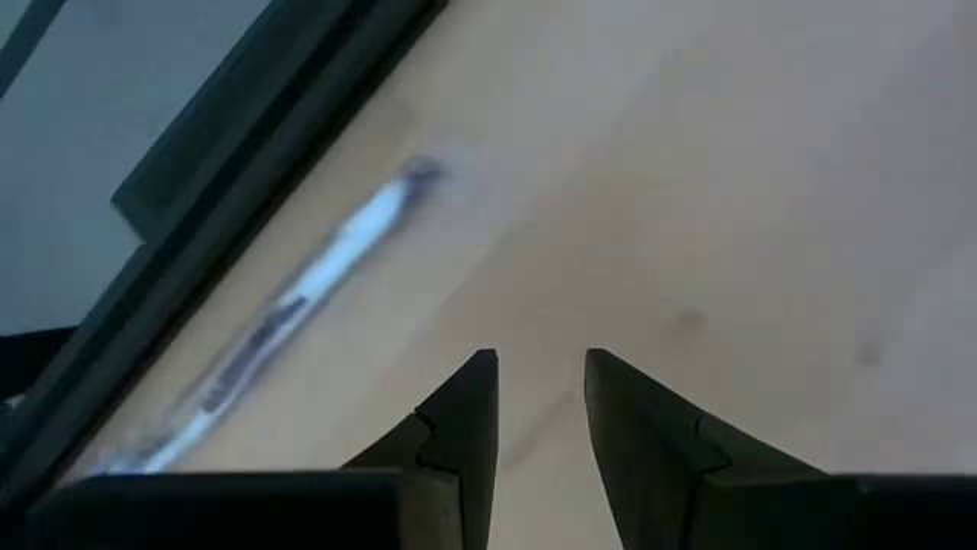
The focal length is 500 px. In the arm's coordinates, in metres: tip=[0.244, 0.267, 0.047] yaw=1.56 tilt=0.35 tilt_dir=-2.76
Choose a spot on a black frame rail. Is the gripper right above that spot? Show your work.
Black frame rail: pixel (261, 130)
Spot straight below the gripper: (547, 333)
Error right in the picture ≈ -0.093 m
Error up in the picture ≈ 0.067 m
Picture right, in the arm's axes = (cos(yaw), sin(yaw)) = (cos(1.56), sin(1.56)) = (0.011, 1.000)
Picture up, in the arm's axes = (-sin(yaw), cos(yaw)) = (-1.000, 0.011)
Move = error right · picture right + error up · picture up = -0.093 · (0.011, 1.000) + 0.067 · (-1.000, 0.011) = (-0.068, -0.092) m
New position = tip + move = (0.244, 0.267) + (-0.068, -0.092) = (0.176, 0.175) m
Distance to move = √((-0.068)² + (-0.092)²) = 0.114 m
Lined up (within 0.02 m)? 0.114 ≥ 0.02, so no
